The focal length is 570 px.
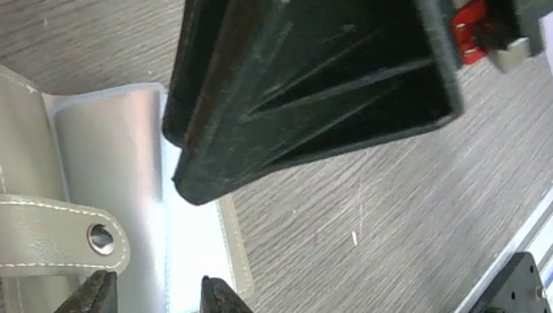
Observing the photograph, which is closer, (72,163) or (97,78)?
(72,163)

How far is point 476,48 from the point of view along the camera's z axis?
0.484ft

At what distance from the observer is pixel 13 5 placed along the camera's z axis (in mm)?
219

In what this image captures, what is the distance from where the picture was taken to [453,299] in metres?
0.423

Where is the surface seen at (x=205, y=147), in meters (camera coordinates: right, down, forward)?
(-0.020, -0.002, 0.155)

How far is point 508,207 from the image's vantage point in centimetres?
50.4

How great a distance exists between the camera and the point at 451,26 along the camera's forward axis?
13.9 centimetres

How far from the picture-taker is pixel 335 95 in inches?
5.95

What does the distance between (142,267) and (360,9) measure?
10.5cm

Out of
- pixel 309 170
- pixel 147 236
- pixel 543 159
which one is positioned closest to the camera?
pixel 147 236

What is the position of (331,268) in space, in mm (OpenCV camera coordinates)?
(30, 65, 333)

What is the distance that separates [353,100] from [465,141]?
0.330 meters

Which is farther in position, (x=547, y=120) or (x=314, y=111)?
(x=547, y=120)

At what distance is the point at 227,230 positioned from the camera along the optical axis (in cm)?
25.7

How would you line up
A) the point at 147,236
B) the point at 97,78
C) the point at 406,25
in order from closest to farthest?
the point at 406,25
the point at 147,236
the point at 97,78

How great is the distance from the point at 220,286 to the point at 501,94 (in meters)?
0.446

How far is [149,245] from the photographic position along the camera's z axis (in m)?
0.187

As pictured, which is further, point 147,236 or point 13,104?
point 147,236

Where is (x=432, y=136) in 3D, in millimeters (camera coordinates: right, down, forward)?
(107, -13, 434)

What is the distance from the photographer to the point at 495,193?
0.490m

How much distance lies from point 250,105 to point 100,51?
4.87 inches

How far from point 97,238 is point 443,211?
1.022ft

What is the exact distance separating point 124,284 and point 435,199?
11.43 inches
